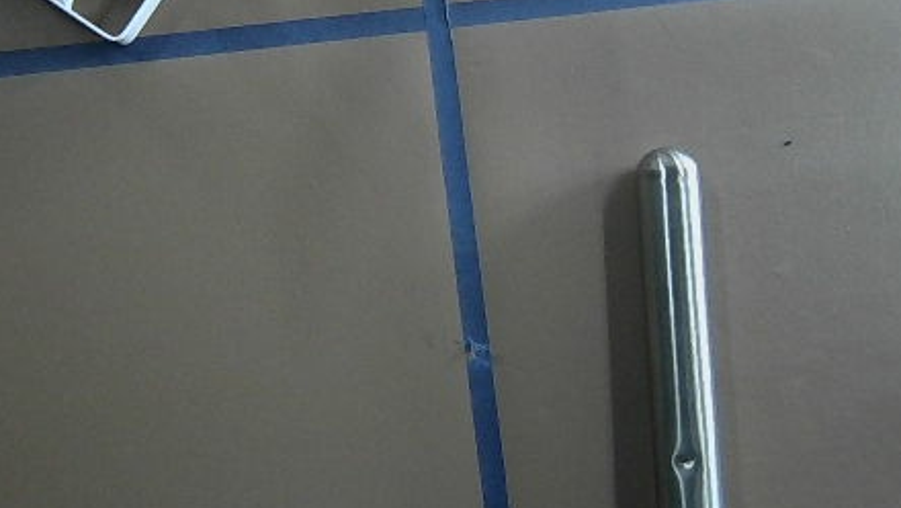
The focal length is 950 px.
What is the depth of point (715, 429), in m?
0.36
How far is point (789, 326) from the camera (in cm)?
38.4
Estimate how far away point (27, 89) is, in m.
0.37
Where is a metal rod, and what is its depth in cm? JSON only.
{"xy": [691, 500], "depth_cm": 36.0}
